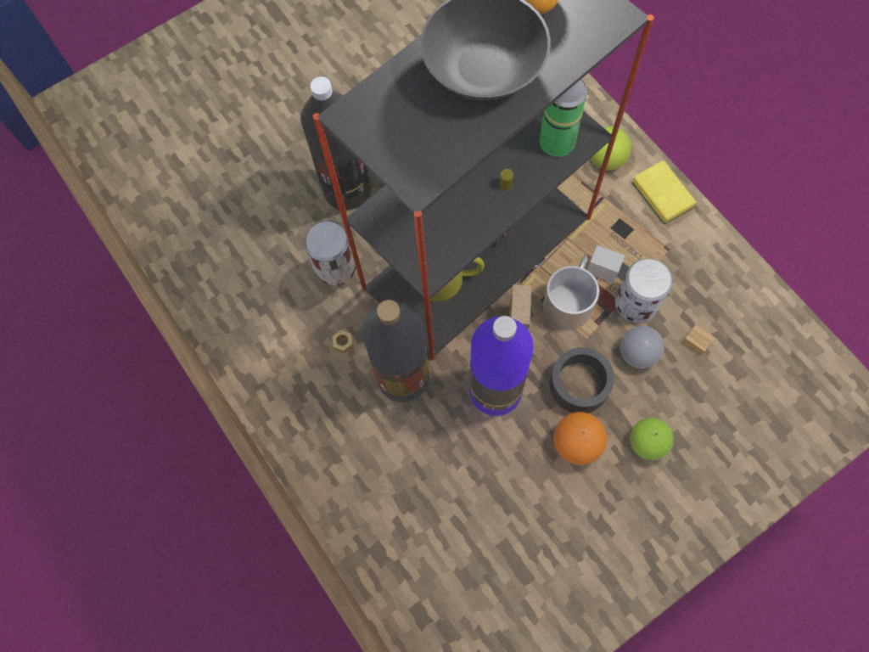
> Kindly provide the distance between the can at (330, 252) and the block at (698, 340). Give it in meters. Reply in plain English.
0.63 metres
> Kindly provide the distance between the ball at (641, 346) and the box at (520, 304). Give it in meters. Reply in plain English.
0.21 metres
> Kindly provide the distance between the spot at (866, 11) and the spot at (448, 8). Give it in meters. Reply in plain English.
1.95 metres
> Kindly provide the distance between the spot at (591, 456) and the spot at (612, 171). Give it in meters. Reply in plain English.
0.54 metres
